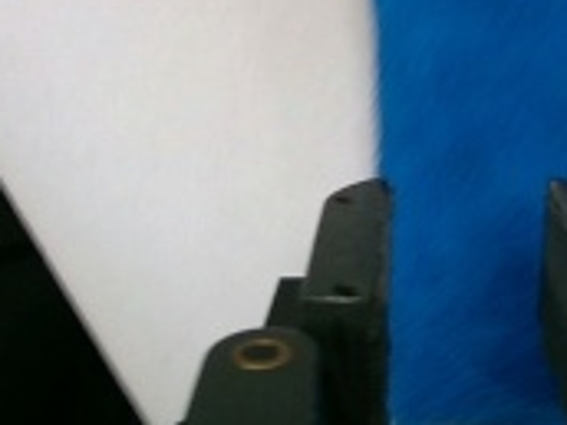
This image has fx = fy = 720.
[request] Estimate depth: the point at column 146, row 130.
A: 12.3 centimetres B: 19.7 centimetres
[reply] B
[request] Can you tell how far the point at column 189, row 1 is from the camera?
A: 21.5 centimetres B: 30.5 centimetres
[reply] A
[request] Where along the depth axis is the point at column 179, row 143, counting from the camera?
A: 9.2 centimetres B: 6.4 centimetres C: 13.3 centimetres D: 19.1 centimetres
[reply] D
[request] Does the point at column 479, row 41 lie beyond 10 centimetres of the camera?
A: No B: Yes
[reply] B
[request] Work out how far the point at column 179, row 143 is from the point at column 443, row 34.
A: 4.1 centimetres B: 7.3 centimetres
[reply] B
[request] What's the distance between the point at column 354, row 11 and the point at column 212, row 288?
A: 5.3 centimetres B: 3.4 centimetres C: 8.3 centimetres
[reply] C
